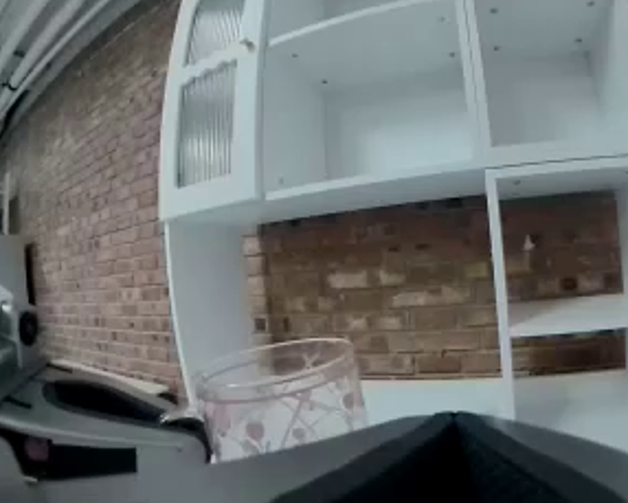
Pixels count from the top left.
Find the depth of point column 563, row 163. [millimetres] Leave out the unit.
374
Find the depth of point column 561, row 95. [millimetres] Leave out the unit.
553
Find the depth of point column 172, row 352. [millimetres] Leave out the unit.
1369
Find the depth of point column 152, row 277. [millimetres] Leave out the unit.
1408
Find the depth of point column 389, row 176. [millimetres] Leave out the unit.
526
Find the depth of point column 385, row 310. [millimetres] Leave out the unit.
866
